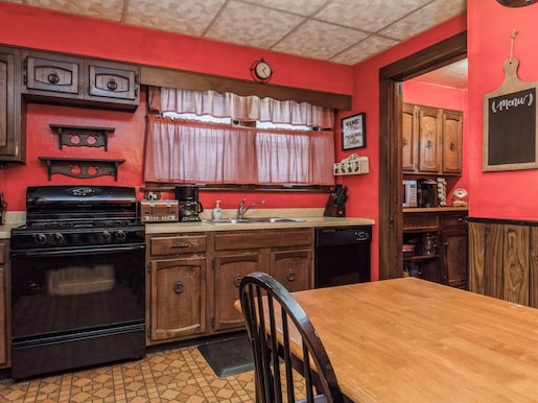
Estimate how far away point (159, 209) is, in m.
2.916
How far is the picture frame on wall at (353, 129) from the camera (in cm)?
370.5
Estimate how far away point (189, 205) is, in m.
3.145
